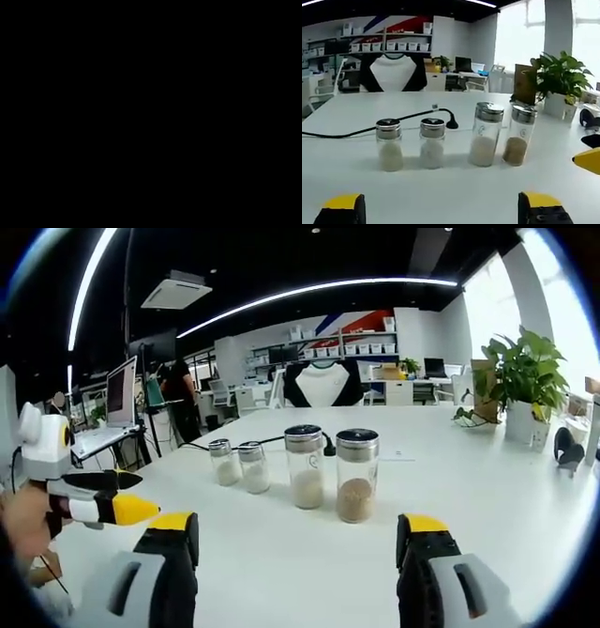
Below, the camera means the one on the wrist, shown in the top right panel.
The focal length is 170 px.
Q1. Which is further off, the pale short bottle @ (389, 144) or the white table @ (446, 199)?
A1. the pale short bottle

Q2. What distance separates the potted plant @ (560, 81) from the camera?
A2. 713 millimeters

Q3. Determine whether the white short bottle @ (431, 143) is located at a distance greater than 150 millimeters from the camera.
A3. yes

Q4. Would you say pixel (368, 15) or pixel (389, 104) is farther from the camera?
A4. pixel (368, 15)

Q5. By what amount is pixel (576, 176) deeper than pixel (331, 180)?
A5. 66 millimeters

